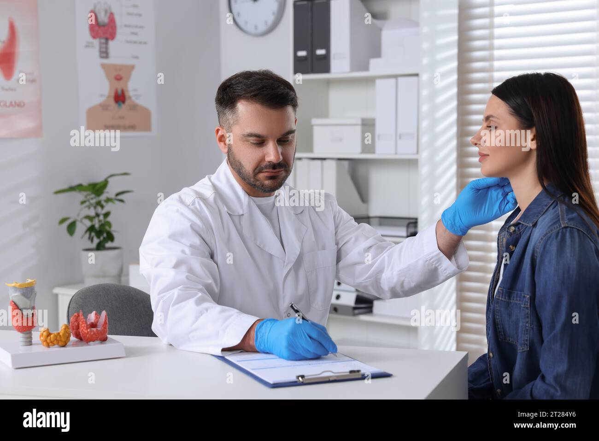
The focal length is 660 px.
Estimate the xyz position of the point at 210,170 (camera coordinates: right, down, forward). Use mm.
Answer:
(-493, -277, 3688)

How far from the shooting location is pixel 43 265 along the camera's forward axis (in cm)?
290

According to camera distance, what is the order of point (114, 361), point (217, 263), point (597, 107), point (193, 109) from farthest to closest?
point (193, 109) > point (597, 107) > point (217, 263) > point (114, 361)

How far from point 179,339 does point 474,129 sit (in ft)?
5.84

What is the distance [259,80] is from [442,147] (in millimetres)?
1182

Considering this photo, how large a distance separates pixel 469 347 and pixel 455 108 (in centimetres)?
100

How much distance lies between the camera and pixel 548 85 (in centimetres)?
143

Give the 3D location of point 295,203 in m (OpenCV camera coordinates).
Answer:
(-0.01, -0.05, 1.88)

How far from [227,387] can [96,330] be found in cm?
38

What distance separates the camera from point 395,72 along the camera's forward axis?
2758mm

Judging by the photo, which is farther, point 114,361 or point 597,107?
point 597,107

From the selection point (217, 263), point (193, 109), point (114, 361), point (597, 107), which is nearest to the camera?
point (114, 361)

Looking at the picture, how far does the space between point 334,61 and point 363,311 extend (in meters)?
1.10

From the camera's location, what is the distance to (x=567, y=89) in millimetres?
1424

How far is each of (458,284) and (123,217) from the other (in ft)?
5.32

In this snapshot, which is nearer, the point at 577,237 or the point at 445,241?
the point at 577,237

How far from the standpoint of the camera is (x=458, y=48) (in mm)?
2762

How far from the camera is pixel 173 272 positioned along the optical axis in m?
1.48

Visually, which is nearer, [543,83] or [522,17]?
[543,83]

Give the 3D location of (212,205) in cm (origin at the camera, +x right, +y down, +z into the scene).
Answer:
(-23, -4, 173)

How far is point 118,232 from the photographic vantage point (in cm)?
322

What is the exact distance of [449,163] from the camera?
2695 millimetres

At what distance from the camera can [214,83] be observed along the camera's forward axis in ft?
11.9
